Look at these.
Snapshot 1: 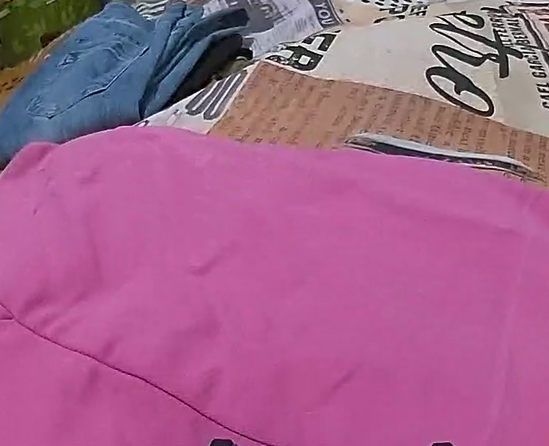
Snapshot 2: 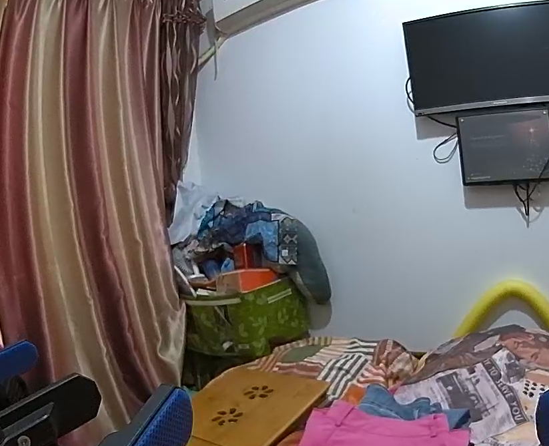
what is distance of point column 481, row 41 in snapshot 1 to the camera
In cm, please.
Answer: 39.7
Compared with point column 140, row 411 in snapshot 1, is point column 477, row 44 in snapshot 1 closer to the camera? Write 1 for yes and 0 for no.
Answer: 0
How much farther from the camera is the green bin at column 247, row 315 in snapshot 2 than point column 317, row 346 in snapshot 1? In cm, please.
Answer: 159.5
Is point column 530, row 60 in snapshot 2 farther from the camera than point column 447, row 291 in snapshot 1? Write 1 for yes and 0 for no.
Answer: 1
